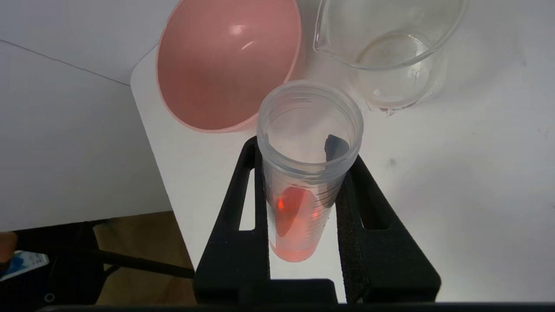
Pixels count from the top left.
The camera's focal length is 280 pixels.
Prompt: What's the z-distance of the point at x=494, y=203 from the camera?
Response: 21.4 cm

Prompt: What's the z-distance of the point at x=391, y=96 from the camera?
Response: 25.0 cm

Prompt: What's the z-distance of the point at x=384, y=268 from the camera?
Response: 6.7 cm

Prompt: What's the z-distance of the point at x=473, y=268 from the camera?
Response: 21.6 cm

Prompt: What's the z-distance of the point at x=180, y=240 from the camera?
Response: 131.8 cm

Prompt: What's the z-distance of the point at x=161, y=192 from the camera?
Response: 79.4 cm

